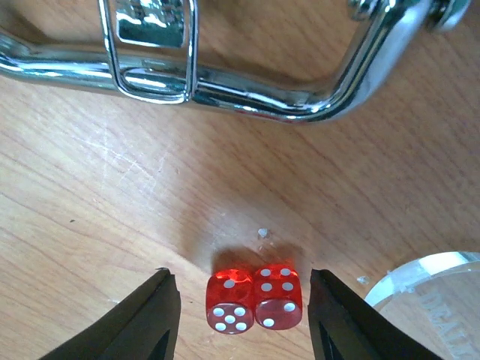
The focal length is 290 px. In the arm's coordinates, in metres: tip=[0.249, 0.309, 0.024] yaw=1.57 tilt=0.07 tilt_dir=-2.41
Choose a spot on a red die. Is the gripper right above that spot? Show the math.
Red die: at (277, 290)
Spot straight below the gripper: (245, 262)
Gap right in the image ≈ 0.011 m
Gap up in the image ≈ -0.003 m
Image right, in the arm's axes = (cos(yaw), sin(yaw)) = (cos(1.57), sin(1.57)) = (0.001, 1.000)
Image up, in the arm's axes = (-sin(yaw), cos(yaw)) = (-1.000, 0.001)
Move = gap right × image right + gap up × image up = 0.011 × (0.001, 1.000) + (-0.003) × (-1.000, 0.001) = (0.003, 0.011) m
Goal = tip + move = (0.249, 0.309) + (0.003, 0.011) = (0.252, 0.320) m
Length of the move = √(0.003² + 0.011²) = 0.011 m
Lined up (within 0.02 m)? 0.011 < 0.02, so yes
